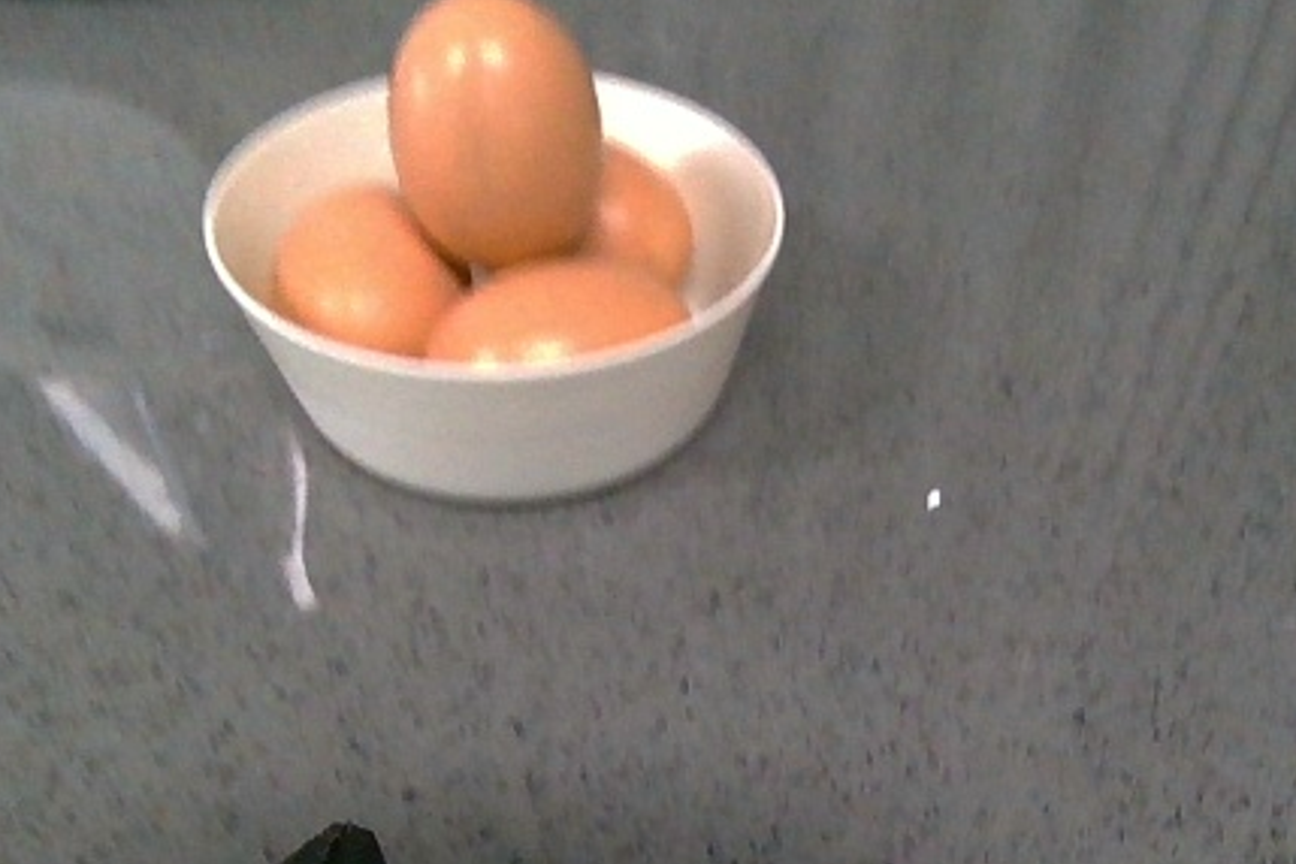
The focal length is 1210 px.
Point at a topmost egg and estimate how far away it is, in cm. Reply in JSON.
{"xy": [490, 92], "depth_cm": 22.6}
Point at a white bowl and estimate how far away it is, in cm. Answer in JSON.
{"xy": [490, 436], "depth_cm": 23.1}
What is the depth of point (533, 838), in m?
0.20
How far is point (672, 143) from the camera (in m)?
0.29
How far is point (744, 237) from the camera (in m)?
0.27
